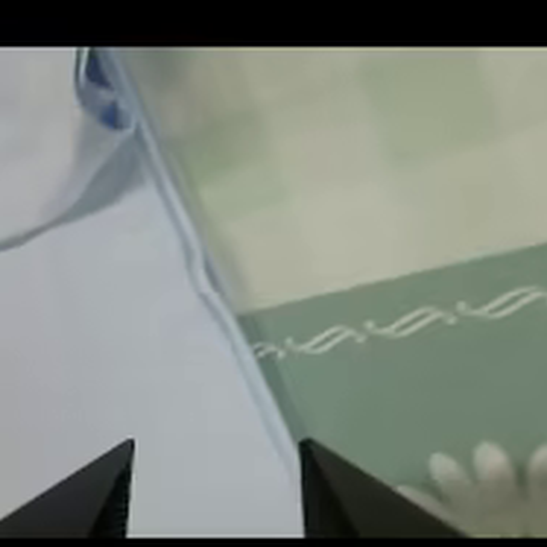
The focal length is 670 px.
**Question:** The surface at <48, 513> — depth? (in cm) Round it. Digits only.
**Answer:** 13

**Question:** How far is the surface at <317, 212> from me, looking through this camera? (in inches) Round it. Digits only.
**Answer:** 11

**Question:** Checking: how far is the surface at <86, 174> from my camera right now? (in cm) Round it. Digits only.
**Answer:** 31

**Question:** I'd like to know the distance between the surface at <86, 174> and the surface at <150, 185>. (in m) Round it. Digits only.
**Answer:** 0.03

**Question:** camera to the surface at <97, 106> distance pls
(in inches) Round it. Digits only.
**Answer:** 12

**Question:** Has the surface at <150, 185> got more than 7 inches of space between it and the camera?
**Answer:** Yes

